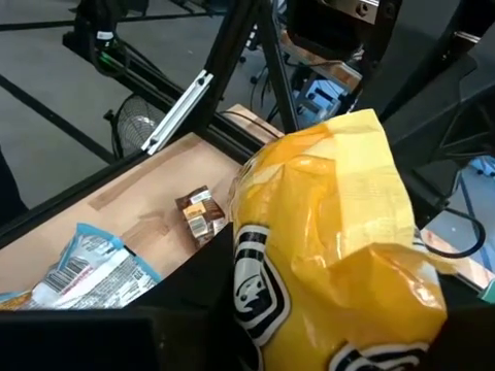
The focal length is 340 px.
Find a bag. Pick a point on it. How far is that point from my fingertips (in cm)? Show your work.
Where the fingertips would meet: at (290, 240), depth: about 10.9 cm
Bag: at (334, 242), depth: about 6.0 cm
Ahead = object depth - fingertip depth = 6.0 - 10.9 = -4.9 cm
Right of the fingertips: about 0.3 cm
Down from the fingertips: about -0.8 cm
Distance = sqrt(ahead^2 + right^2 + down^2) = sqrt((-4.9)^2 + 0.3^2 + (-0.8)^2) = 5.0 cm
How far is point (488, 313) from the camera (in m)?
0.040
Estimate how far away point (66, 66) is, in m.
2.038
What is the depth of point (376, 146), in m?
0.073
